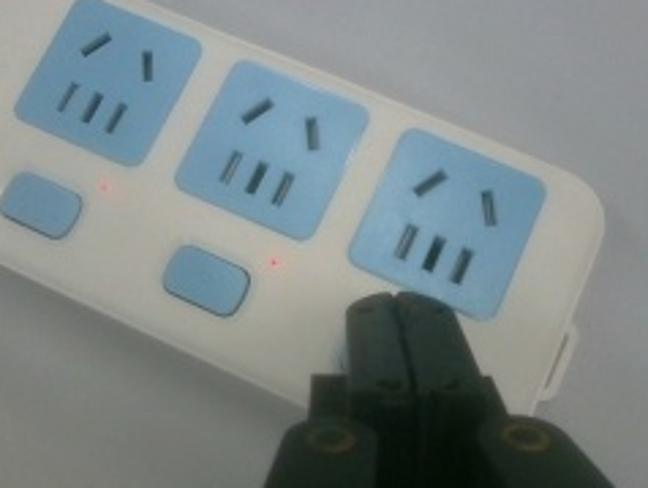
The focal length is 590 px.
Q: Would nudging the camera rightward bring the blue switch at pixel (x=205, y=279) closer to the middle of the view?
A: no
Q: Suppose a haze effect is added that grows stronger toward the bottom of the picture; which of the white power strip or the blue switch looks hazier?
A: the blue switch
